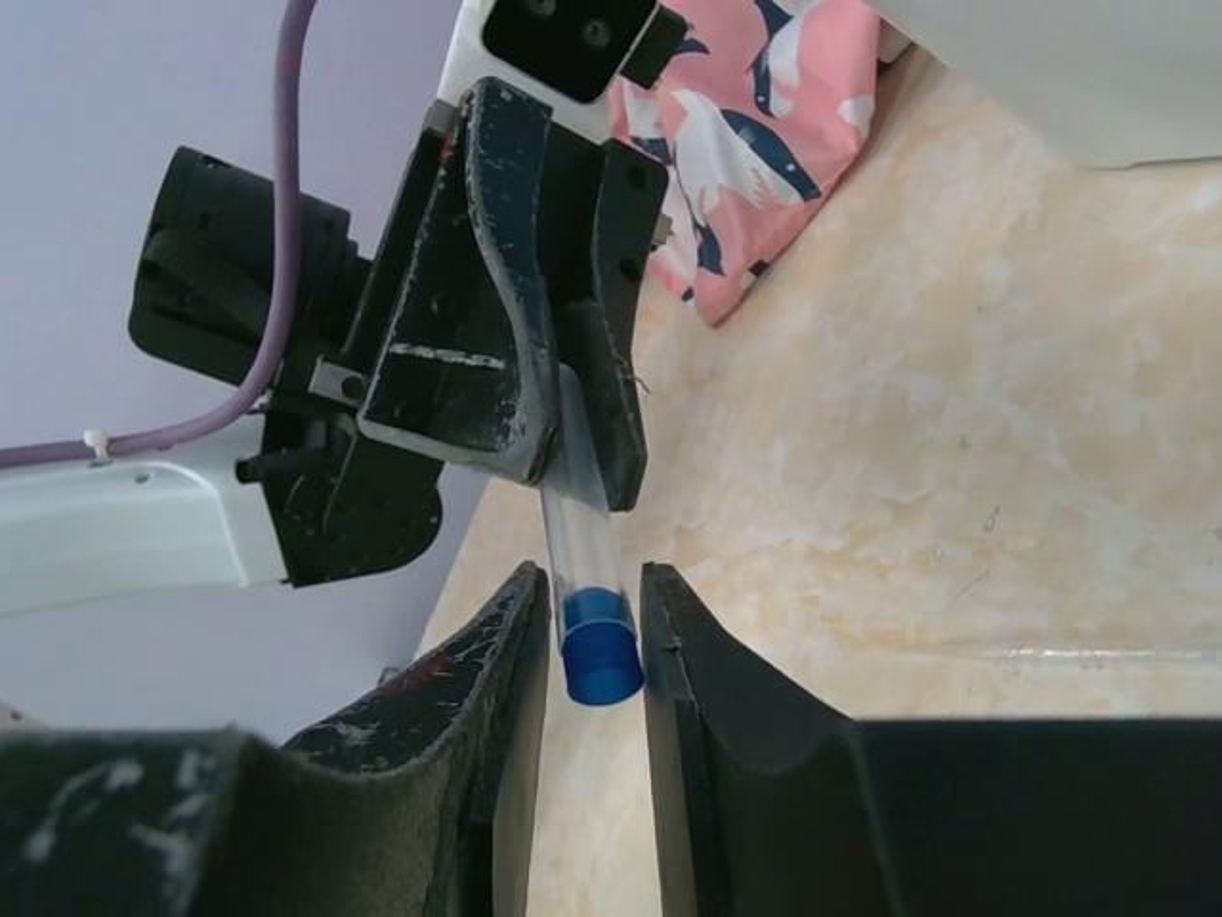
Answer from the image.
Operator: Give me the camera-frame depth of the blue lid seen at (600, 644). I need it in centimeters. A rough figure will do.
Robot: around 13cm
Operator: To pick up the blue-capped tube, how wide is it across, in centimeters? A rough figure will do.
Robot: around 1cm
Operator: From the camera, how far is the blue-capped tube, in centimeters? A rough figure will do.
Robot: around 14cm
